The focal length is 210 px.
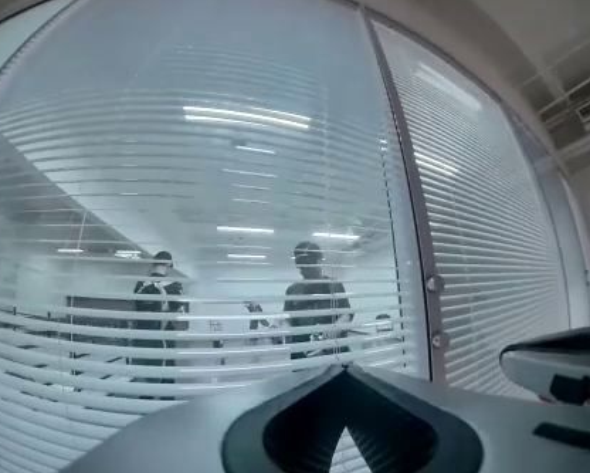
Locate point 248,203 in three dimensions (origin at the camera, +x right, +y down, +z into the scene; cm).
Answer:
(-5.4, -3.8, 25.7)

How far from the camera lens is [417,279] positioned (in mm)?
266

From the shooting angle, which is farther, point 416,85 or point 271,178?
point 416,85

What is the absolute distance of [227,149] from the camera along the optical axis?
0.272 m

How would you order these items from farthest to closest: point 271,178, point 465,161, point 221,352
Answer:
point 465,161 → point 271,178 → point 221,352

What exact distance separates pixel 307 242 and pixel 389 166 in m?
0.192

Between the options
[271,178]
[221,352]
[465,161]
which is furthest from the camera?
[465,161]

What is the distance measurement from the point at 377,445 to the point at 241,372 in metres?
0.164

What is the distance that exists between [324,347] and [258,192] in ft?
0.645

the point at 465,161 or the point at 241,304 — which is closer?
the point at 241,304

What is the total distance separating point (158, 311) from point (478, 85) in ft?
3.980

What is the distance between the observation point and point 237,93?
302 millimetres

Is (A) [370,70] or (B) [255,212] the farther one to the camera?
(A) [370,70]

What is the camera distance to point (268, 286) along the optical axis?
0.231 meters

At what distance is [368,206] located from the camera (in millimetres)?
288

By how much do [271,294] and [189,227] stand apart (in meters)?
0.115

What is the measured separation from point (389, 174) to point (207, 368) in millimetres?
353

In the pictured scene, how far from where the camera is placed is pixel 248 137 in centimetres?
28.4

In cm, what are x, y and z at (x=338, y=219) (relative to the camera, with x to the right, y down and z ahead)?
(5.5, -2.3, 27.3)

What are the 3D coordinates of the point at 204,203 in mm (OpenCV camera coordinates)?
(-102, -38, 245)

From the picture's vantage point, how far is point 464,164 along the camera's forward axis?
386mm

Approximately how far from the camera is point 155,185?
0.774ft

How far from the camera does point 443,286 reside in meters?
0.265
